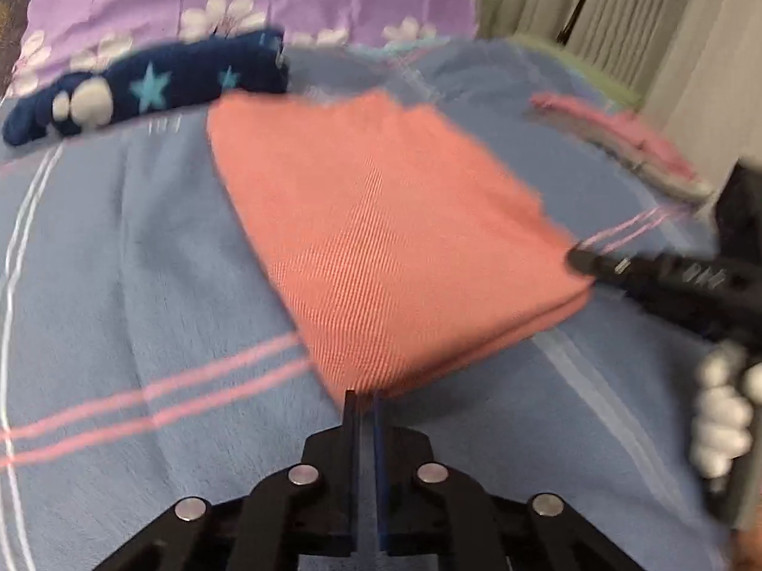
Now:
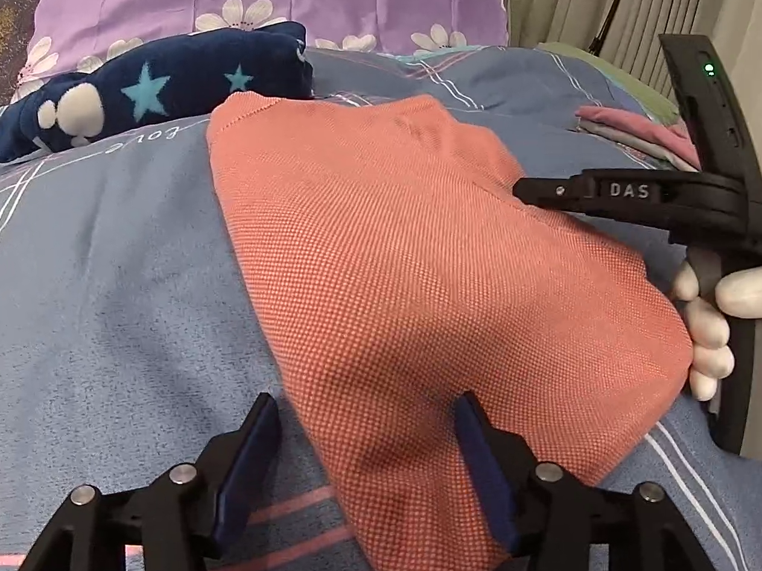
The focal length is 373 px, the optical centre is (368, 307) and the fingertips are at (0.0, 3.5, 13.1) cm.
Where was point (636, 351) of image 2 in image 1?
[538, 287]
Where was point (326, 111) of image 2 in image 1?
[308, 112]
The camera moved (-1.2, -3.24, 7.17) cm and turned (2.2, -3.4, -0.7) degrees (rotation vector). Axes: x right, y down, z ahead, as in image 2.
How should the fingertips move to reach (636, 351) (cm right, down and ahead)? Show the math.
Match in image 1: (538, 287)
Lens distortion: too large to triangulate
Depth by eye ~ 13.8 cm
Right of the camera ~ 12.3 cm
Down from the camera ~ 2.0 cm
Offset = (right, down, depth) - fingertips = (12.3, 2.0, 13.8) - (0.0, 3.5, 13.1) = (12.3, -1.5, 0.7) cm
Would the fingertips close on that exact spot? no
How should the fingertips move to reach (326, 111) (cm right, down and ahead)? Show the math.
Match in image 1: (308, 112)
Lens distortion: too large to triangulate
Depth by eye ~ 21.3 cm
Right of the camera ~ -2.7 cm
Down from the camera ~ -12.5 cm
Offset = (right, down, depth) - fingertips = (-2.7, -12.5, 21.3) - (0.0, 3.5, 13.1) = (-2.7, -16.0, 8.2) cm
Would the fingertips close on that exact spot? no
